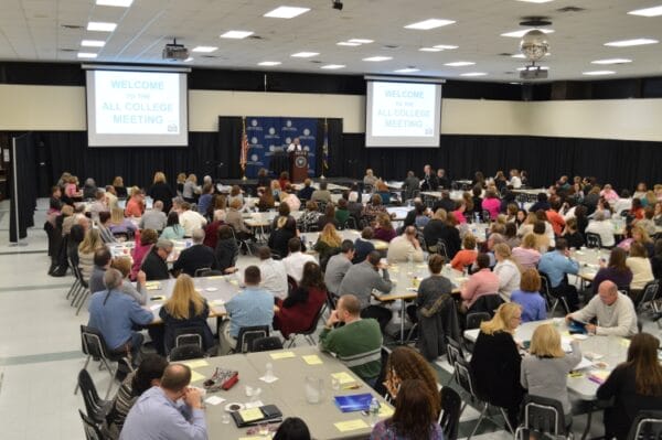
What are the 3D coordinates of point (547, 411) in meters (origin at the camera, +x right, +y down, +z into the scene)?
(1.68, 1.49, 4.92)

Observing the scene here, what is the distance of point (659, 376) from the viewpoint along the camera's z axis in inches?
192

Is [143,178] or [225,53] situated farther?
[143,178]

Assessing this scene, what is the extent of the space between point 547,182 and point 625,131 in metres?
4.61

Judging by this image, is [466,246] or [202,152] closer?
[466,246]

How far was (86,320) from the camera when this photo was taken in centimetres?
936

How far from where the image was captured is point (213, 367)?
17.5 ft

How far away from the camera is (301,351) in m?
5.77

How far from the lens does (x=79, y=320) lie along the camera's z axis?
934 centimetres

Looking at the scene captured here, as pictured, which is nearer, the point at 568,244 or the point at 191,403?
the point at 191,403

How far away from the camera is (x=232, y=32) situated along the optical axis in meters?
12.6

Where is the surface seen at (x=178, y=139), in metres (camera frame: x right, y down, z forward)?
(-5.03, -2.65, 20.89)

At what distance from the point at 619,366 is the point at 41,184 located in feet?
64.1

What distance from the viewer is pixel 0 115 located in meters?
19.6

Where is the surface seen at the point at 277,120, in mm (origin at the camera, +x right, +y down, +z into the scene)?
(-1874, -3477, 22203)

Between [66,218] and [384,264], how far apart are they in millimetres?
5896

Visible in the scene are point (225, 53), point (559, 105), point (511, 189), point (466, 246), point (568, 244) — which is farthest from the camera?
point (559, 105)

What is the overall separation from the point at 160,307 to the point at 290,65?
13984 mm

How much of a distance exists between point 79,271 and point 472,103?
19462 millimetres

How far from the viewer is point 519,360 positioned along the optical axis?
17.9 ft

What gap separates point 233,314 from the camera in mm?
6719

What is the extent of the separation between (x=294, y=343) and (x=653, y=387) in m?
4.43

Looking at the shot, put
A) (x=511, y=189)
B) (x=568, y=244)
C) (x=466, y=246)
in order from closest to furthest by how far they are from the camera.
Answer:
(x=466, y=246) < (x=568, y=244) < (x=511, y=189)
